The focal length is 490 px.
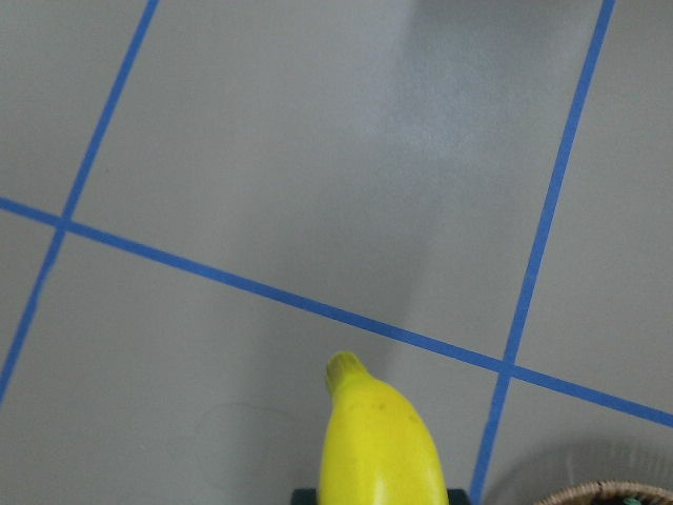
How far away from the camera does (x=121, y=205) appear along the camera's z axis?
431 millimetres

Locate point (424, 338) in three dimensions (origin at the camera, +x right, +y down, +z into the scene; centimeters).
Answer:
(7.3, 7.3, 40.3)

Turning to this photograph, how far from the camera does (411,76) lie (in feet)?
1.423

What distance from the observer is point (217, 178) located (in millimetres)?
430

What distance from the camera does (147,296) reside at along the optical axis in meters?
0.419

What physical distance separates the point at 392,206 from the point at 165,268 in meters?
0.204

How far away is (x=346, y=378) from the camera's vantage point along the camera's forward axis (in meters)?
0.165

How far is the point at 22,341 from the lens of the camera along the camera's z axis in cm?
41.9

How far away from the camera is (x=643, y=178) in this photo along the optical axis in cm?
41.2

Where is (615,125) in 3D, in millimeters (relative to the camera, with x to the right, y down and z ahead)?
(241, -108, 419)

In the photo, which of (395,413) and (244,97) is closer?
(395,413)

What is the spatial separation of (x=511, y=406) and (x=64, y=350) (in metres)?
0.378

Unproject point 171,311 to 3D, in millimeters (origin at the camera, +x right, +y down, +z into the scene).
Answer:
(-141, 52, 417)

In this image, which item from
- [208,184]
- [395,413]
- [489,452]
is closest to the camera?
[395,413]

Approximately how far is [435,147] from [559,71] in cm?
13.0

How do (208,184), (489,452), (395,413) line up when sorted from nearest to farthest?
(395,413) < (489,452) < (208,184)

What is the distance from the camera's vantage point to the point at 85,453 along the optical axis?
40.4 centimetres

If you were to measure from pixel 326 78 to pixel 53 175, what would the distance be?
0.860 feet

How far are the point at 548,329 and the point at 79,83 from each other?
470mm

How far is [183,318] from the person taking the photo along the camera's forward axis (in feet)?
1.363

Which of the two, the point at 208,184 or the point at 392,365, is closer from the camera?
the point at 392,365

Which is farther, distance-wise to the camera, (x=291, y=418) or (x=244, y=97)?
(x=244, y=97)

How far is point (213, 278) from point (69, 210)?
14.6 centimetres
